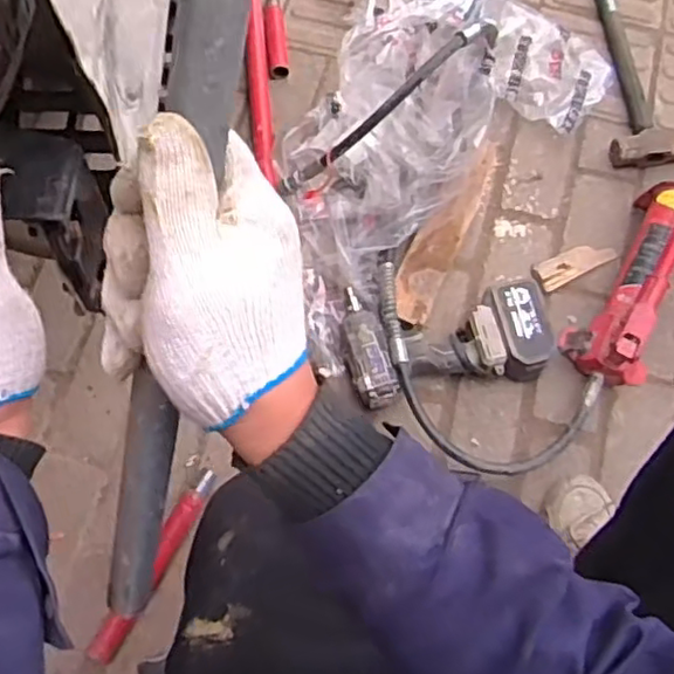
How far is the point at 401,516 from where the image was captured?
0.351 metres

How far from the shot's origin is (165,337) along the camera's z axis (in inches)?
11.87

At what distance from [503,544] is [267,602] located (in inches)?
11.71

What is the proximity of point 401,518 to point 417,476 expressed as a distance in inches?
0.92

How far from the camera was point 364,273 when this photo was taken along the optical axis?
1.034 metres

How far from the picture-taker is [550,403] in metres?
0.969

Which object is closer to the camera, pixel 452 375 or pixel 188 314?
pixel 188 314

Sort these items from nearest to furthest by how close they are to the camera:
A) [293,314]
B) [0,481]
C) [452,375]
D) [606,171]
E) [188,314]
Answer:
1. [188,314]
2. [293,314]
3. [0,481]
4. [452,375]
5. [606,171]

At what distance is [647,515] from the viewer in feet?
1.643

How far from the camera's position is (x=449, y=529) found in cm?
36.2

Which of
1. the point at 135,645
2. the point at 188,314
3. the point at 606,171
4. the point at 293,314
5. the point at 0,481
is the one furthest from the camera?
the point at 606,171

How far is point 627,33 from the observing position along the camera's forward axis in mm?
1164

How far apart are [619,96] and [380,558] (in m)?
0.997

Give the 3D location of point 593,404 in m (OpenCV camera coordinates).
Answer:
(0.334, 0.088, 0.958)

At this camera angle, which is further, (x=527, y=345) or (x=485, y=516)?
(x=527, y=345)

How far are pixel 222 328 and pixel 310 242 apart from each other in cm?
73.1

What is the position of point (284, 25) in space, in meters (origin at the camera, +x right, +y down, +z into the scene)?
(-0.082, -0.491, 1.175)

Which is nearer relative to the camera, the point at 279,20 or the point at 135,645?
the point at 135,645

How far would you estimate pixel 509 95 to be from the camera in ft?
3.627

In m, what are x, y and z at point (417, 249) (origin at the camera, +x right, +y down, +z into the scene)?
(0.109, -0.118, 1.007)

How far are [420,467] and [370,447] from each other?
3.4cm

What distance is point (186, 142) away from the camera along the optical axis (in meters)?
0.285

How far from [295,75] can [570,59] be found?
42.4cm
